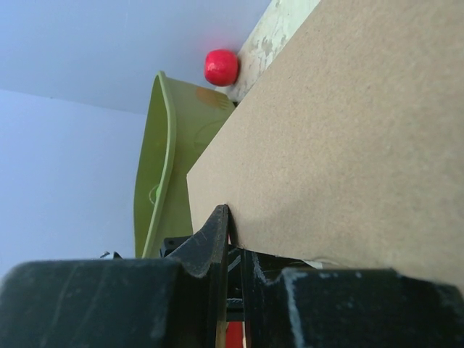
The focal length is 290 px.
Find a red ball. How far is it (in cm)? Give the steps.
Location: (221, 64)
Edges: (221, 49), (221, 85)
Span in the image = 85 − 49 = 36 px
Physical span ≈ 7.2 cm
Distance from the camera = focal length × physical span / span in the image = 290 × 7.2 / 36 = 58.0 cm
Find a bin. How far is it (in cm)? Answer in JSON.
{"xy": [187, 112], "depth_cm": 45.1}
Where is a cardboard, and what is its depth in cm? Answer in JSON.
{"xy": [336, 163], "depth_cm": 7.8}
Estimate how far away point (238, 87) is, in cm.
61.1
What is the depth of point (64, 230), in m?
0.660
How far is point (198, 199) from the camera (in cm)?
20.0
